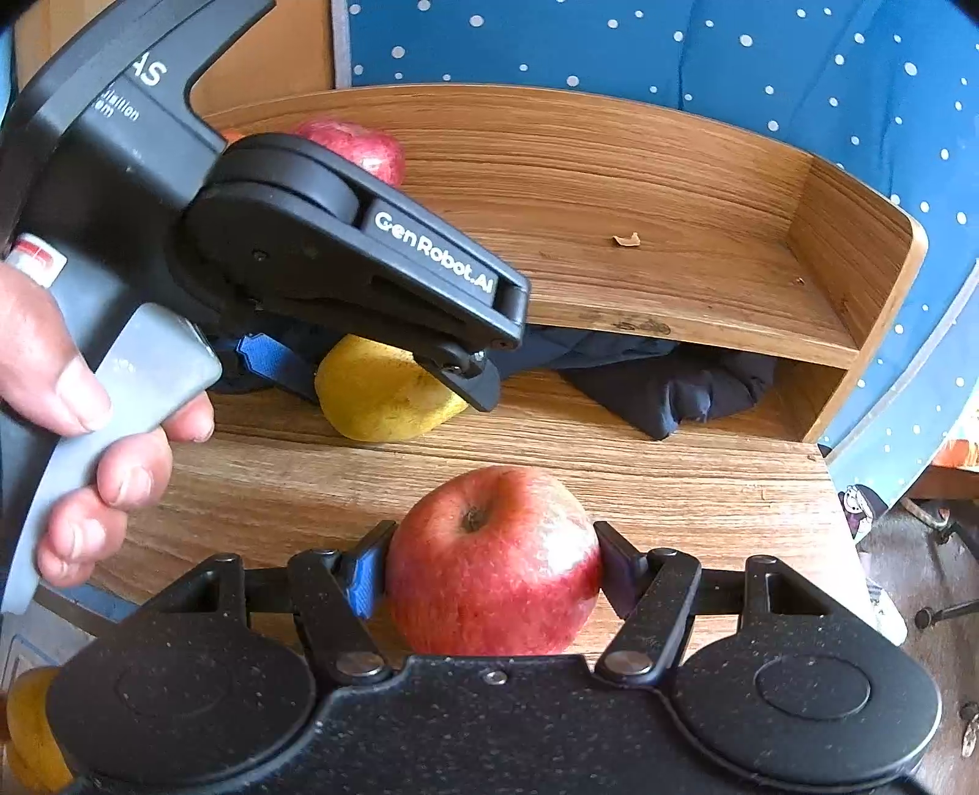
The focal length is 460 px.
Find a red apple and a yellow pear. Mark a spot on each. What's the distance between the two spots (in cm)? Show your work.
Red apple: pixel (493, 563), depth: about 10.3 cm
Yellow pear: pixel (380, 398), depth: about 17.5 cm
Difference in the image plane: about 6.1 cm
Depth difference = 17.5 - 10.3 = 7.2 cm
Straight-line distance = sqrt(difference in the image plane^2 + depth difference^2) = sqrt(6.1^2 + 7.2^2) = 9.4 cm
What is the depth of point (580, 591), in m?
0.107
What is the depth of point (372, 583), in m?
0.109
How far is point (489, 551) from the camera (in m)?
0.105
